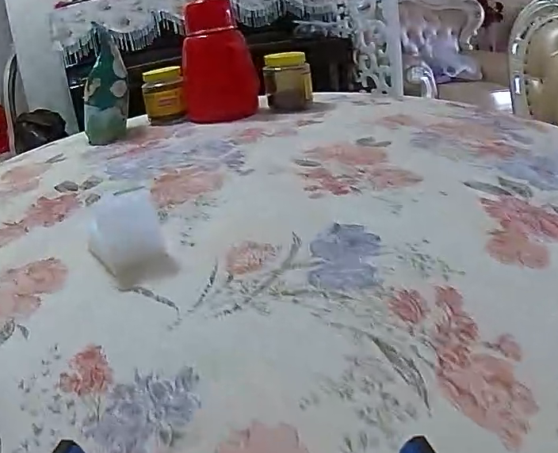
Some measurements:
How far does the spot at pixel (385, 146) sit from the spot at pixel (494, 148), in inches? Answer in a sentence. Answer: The direct distance between the spot at pixel (494, 148) and the spot at pixel (385, 146) works out to 6.2 inches.
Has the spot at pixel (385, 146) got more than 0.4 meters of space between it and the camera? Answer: Yes.
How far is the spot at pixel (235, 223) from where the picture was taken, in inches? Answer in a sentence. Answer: Along the camera's viewing axis, the spot at pixel (235, 223) is 18.3 inches out.
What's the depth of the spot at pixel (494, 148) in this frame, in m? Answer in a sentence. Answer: Seen from the camera, the spot at pixel (494, 148) lies at a depth of 0.638 meters.
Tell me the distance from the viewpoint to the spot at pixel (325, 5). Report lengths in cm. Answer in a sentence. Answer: From the lens, the spot at pixel (325, 5) is about 265.1 centimeters away.
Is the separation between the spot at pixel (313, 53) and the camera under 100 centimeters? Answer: No.
